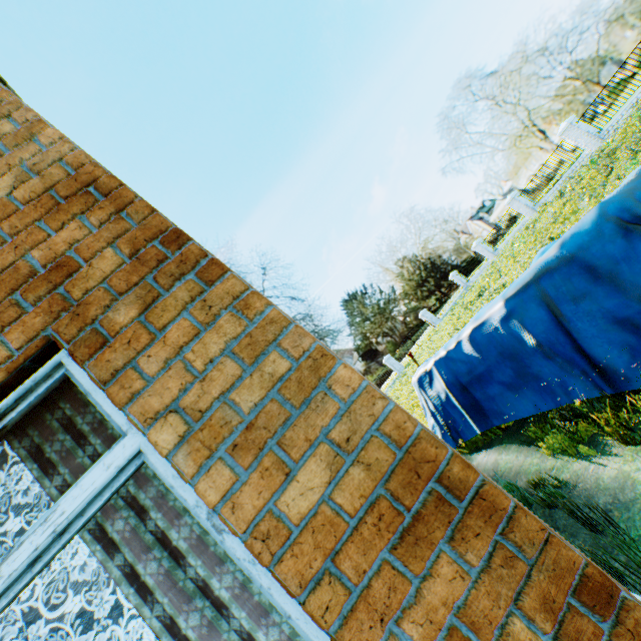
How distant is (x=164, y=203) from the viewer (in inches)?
2702

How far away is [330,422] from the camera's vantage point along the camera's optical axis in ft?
4.24

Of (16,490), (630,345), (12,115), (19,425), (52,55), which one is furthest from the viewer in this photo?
(52,55)

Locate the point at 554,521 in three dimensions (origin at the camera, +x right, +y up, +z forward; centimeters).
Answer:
(202, -173, 277)

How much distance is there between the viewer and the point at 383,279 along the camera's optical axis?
77.4 meters

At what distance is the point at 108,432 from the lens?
1.58m

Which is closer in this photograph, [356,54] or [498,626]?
[498,626]

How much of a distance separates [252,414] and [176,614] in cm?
86

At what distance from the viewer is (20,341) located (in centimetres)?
140

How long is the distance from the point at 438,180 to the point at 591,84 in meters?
25.0

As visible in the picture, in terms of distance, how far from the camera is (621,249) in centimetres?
255

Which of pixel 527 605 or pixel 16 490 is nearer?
pixel 527 605

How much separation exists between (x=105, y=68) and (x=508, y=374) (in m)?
75.9

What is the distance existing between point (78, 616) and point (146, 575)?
25.5 feet

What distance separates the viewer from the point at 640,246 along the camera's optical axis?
96.2 inches

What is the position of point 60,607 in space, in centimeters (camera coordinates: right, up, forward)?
(-472, -521, 582)

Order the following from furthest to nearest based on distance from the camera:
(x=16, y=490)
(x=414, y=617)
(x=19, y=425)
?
(x=16, y=490) → (x=19, y=425) → (x=414, y=617)

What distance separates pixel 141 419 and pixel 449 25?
7069 centimetres

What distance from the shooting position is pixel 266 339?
54.6 inches

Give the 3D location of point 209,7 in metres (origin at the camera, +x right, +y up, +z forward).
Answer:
(-17.77, 50.26, 51.47)

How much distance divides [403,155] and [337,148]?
13.6 m

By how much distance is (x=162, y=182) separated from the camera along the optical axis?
6669 centimetres

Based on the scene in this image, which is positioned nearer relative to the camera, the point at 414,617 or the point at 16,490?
the point at 414,617
